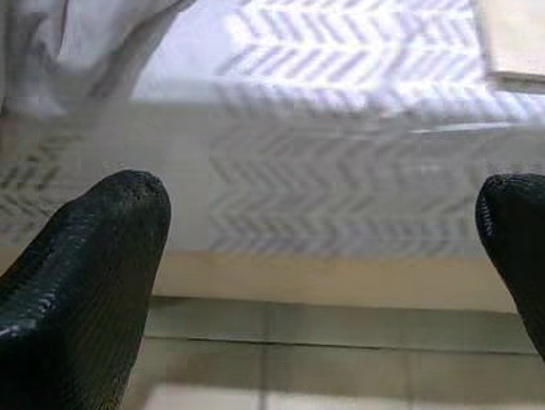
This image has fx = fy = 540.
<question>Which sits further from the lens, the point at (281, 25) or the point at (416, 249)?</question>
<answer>The point at (416, 249), by depth.</answer>
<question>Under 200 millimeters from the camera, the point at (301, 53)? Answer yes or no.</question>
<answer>no</answer>
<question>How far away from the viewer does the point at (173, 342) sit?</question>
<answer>It's roughly 724 millimeters from the lens.</answer>
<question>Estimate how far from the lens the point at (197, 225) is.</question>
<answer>Somewhere near 492 millimeters.</answer>
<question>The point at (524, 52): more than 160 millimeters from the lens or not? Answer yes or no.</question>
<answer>yes</answer>
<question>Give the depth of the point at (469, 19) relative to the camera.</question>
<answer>The depth is 415 millimeters.</answer>
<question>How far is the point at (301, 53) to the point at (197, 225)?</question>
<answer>About 184 millimeters.</answer>
